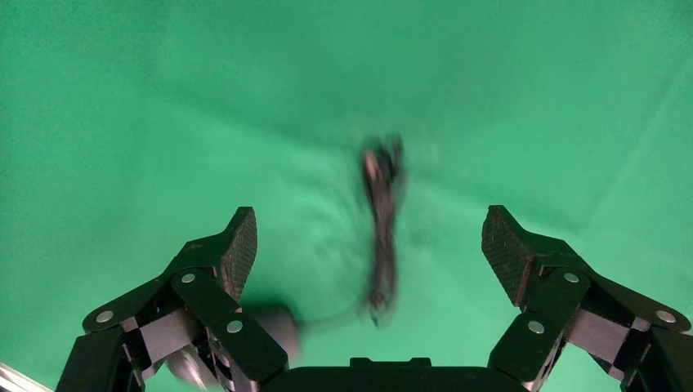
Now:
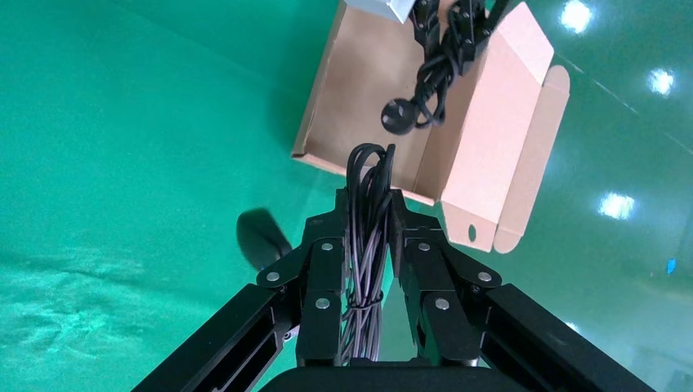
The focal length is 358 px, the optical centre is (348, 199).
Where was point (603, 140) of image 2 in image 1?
out of view
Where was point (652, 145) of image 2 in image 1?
out of view
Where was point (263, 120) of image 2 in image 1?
out of view
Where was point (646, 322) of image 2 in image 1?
out of view
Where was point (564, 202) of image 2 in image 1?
out of view
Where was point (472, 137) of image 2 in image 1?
out of view
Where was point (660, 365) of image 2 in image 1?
out of view
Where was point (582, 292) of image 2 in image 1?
out of view
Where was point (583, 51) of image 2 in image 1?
out of view
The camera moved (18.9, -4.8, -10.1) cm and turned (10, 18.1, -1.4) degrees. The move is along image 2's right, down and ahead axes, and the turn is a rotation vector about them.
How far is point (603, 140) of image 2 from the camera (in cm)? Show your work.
In image 1: out of view, so can't triangulate
Depth ≈ 62.5 cm
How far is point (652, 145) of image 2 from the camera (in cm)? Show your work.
In image 1: out of view, so can't triangulate
Depth ≈ 68.5 cm
